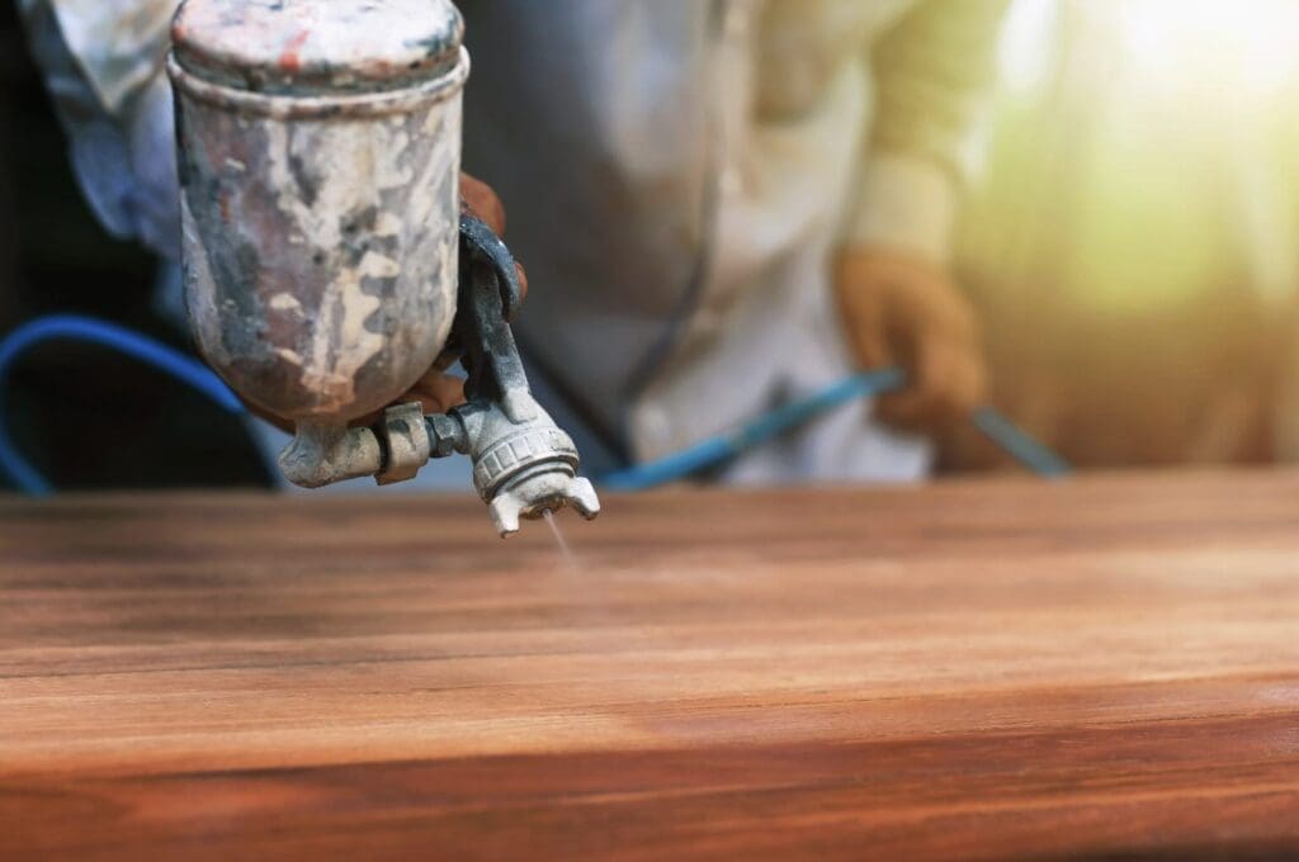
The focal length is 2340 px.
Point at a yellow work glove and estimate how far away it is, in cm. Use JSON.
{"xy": [912, 335], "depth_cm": 123.0}
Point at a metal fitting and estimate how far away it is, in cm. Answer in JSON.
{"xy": [402, 443], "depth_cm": 78.3}
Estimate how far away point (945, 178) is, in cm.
124.6
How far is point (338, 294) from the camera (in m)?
0.73
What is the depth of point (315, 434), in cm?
77.5
